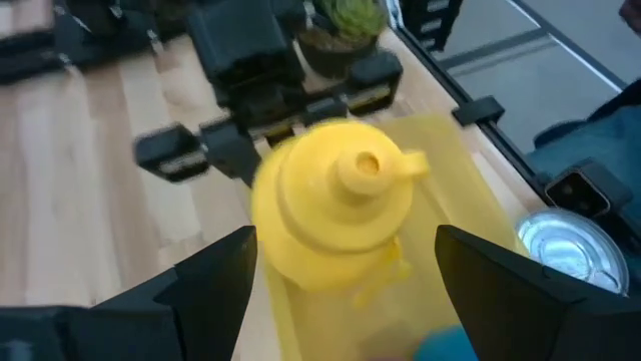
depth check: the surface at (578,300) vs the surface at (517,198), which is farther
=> surface at (517,198)
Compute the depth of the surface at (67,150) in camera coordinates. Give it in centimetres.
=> 35.3
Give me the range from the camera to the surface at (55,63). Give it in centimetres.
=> 40.4
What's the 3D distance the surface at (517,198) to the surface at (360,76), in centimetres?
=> 22.4
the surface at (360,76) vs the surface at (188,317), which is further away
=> surface at (360,76)
